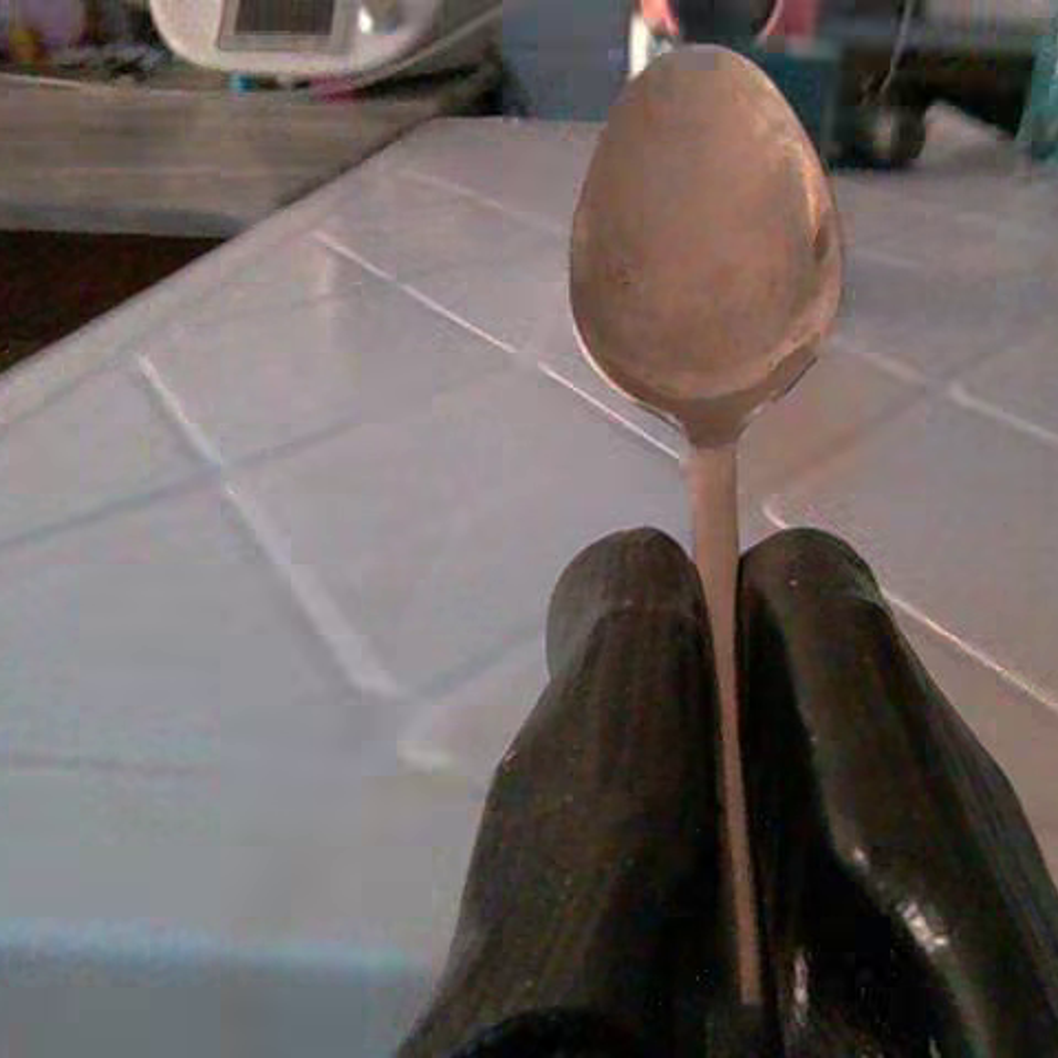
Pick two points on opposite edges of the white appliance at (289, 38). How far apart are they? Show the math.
Physical span ≈ 28.8 cm
Opposite edges: (164, 38), (490, 38)
Span in pixels = 490 - 164 = 326 px
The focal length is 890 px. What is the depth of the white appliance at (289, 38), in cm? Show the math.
Distance from the camera = focal length × physical span / span in pixels = 890 × 28.8 / 326 = 78.6 cm
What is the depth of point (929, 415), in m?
0.265
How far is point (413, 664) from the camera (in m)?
0.164
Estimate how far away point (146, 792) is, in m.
0.139
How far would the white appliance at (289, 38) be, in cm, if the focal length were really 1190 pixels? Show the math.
Distance from the camera = focal length × physical span / span in pixels = 1190 × 28.8 / 326 = 105.1 cm
